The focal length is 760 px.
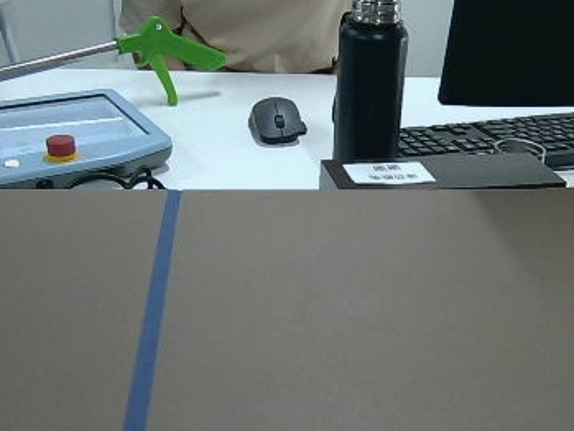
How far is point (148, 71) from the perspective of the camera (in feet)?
3.946

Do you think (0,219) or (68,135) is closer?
(0,219)

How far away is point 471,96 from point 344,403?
0.400 meters

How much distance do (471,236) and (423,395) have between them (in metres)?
0.189

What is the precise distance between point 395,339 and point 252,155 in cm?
53.4

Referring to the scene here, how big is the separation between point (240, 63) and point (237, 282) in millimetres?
860

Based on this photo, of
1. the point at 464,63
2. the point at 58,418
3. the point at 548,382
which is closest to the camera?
the point at 58,418

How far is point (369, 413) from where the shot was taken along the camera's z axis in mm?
366

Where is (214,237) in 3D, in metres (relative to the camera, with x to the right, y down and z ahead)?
(-0.049, 0.015, 0.525)

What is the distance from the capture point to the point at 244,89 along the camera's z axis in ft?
3.811

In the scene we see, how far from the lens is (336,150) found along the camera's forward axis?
2.654 feet

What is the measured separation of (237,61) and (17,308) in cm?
89.4

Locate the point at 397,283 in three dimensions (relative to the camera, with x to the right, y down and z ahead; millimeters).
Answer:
(70, 43, 478)

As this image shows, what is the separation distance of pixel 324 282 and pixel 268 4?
0.857 m

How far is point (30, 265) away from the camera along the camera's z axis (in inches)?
19.11

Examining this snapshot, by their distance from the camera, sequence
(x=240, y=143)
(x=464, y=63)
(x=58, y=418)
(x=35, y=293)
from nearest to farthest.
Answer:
(x=58, y=418)
(x=35, y=293)
(x=464, y=63)
(x=240, y=143)

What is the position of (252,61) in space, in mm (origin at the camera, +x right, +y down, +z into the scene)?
(-57, -257, 1284)

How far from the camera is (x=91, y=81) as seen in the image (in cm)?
112.7

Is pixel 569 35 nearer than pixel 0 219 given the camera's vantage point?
No

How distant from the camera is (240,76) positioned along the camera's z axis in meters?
1.224

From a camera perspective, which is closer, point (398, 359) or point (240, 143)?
point (398, 359)

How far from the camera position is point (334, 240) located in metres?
0.525

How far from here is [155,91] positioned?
1124 millimetres
